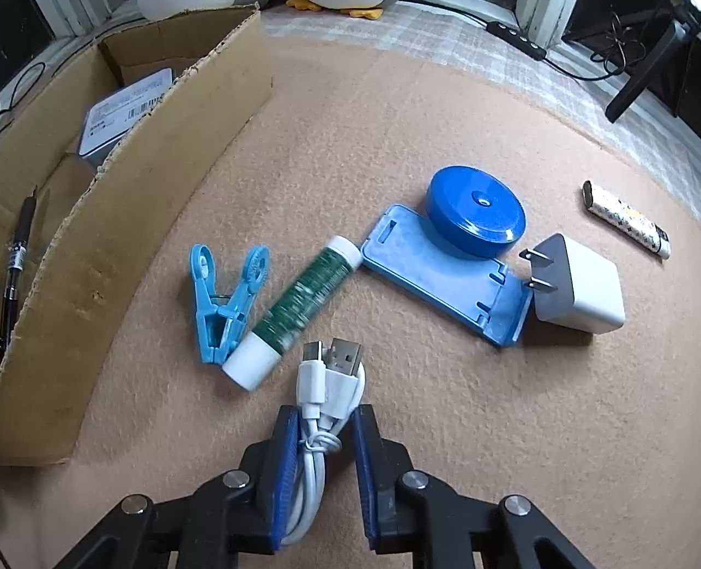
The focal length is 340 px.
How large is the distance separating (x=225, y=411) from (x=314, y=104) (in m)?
0.181

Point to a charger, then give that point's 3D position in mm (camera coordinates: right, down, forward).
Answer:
(577, 286), at (90, -2, 112)

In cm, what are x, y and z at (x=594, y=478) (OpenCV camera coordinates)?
(12.1, 8.6, 10.9)

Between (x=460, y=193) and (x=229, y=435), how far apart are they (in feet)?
0.468

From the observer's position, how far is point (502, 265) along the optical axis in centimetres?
14.4

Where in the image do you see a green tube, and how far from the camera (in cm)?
[294, 313], 12.5 cm

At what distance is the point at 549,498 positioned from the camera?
10.7 cm

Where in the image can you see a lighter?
(626,218)

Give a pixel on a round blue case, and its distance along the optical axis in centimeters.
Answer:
(476, 209), 14.1 centimeters

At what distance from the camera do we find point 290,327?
12.4 cm

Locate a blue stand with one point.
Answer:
(443, 277)

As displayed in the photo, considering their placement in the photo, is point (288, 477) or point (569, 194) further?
point (569, 194)

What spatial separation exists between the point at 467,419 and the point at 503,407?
0.017 metres

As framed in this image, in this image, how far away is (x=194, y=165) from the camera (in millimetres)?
146

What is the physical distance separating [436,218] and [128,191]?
127mm

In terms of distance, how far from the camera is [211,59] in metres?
0.116

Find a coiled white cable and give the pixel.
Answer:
(321, 430)

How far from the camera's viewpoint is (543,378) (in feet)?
0.422

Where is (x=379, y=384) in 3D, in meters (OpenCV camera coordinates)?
(0.011, 0.039, 0.126)

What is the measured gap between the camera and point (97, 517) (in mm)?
94

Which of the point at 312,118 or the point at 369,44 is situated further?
the point at 369,44

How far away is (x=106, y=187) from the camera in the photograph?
0.301 ft

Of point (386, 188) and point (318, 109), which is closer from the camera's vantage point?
point (386, 188)
